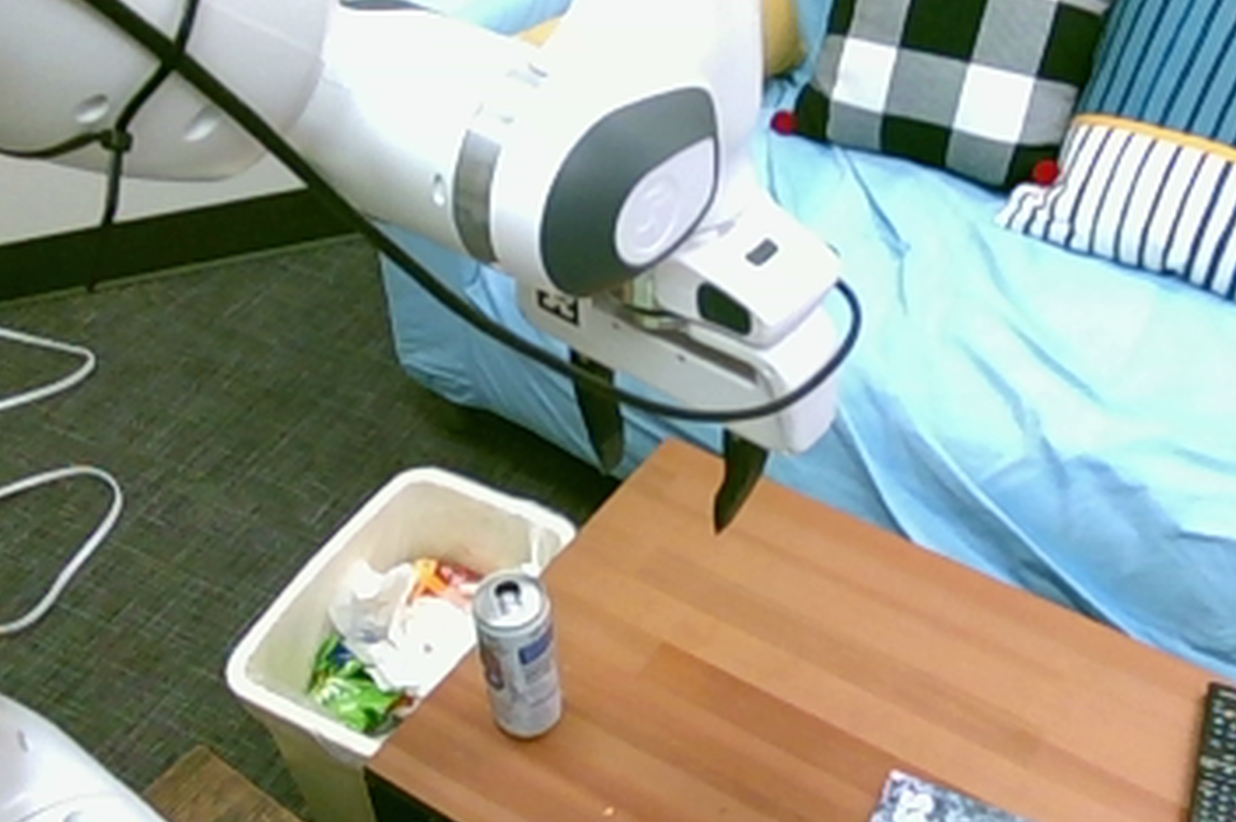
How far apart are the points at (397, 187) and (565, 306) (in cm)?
19.3
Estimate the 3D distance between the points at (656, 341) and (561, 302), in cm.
6.8
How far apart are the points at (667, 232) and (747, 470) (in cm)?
21.9
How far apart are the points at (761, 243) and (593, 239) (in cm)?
14.4
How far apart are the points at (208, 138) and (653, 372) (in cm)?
41.2
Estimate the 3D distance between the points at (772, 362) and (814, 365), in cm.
2.5
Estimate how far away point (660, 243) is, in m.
0.596
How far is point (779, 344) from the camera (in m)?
0.683
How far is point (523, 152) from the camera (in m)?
0.561
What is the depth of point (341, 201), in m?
0.634
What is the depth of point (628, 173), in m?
0.559
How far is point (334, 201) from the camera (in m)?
0.638
